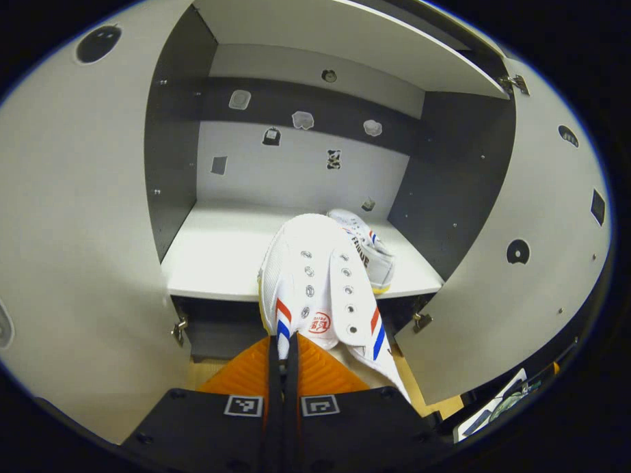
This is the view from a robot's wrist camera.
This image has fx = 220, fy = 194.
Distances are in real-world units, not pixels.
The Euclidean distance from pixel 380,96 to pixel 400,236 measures 15.8 in.
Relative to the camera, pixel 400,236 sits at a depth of 21.4 in.
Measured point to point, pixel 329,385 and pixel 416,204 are 20.8 in apart.
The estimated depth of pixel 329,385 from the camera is 2.8 in.
